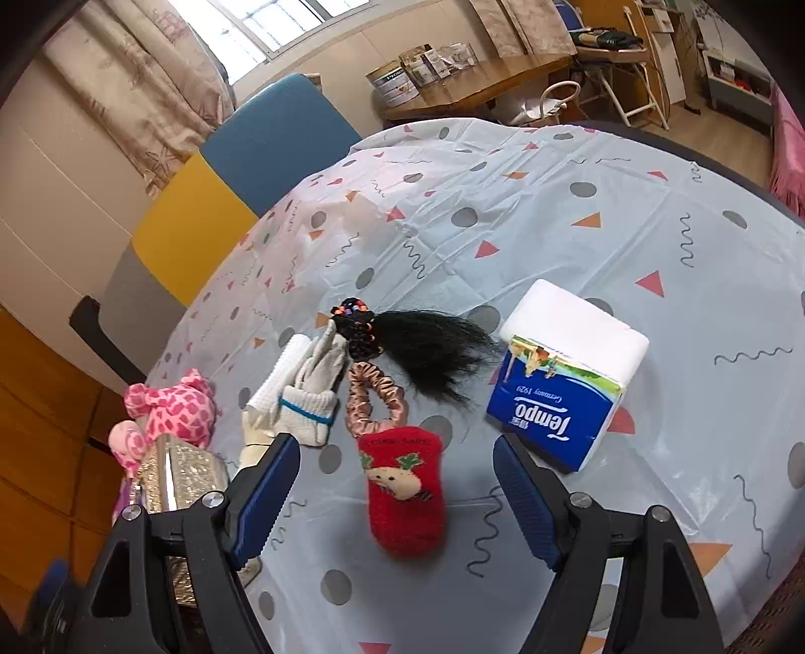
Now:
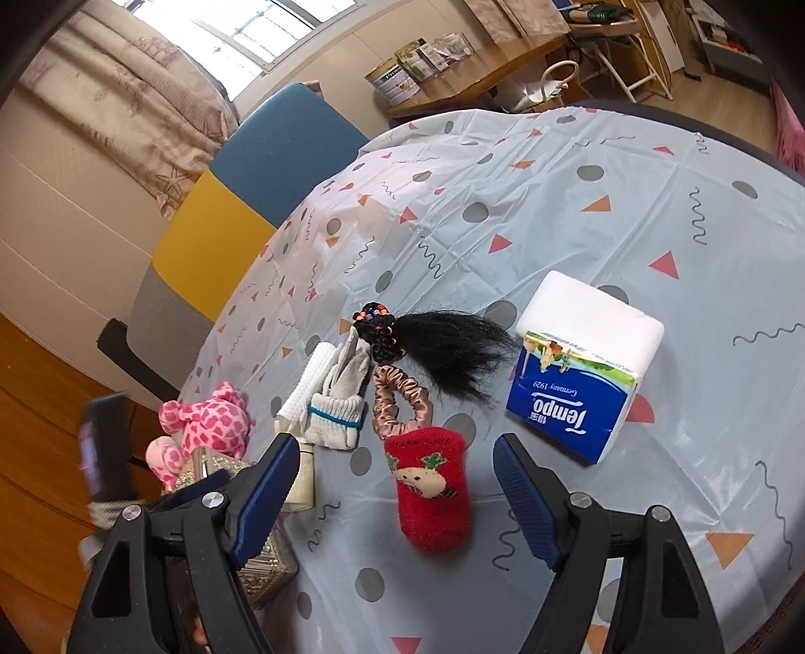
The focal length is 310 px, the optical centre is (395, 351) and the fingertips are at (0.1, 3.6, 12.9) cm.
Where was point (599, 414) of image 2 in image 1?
[584, 421]
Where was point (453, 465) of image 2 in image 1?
[430, 466]
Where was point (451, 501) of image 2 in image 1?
[425, 504]
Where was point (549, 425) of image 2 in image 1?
[530, 430]
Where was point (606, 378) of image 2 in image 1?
[592, 385]
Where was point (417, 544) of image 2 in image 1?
[388, 546]
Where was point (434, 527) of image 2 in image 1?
[407, 530]
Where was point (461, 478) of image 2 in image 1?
[436, 480]
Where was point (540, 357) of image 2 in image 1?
[526, 362]
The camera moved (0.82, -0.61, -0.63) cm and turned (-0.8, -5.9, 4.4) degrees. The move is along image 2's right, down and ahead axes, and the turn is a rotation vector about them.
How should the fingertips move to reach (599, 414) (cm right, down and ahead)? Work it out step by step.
In image 1: (584, 421)
Lens distortion: too large to triangulate
Depth by eye ≈ 13.1 cm
Right of the camera ≈ 10.5 cm
Down from the camera ≈ 3.2 cm
Offset = (right, down, depth) - fingertips = (10.5, 3.2, 13.1) - (0.1, 3.6, 12.9) = (10.4, -0.4, 0.2) cm
Between the fingers? no
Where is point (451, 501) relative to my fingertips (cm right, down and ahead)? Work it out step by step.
In image 1: (425, 504)
Lens distortion: too large to triangulate
Depth by eye ≈ 18.4 cm
Right of the camera ≈ 3.7 cm
Down from the camera ≈ 9.9 cm
Offset = (right, down, depth) - fingertips = (3.7, 9.9, 18.4) - (0.1, 3.6, 12.9) = (3.6, 6.3, 5.5) cm
Between the fingers? no
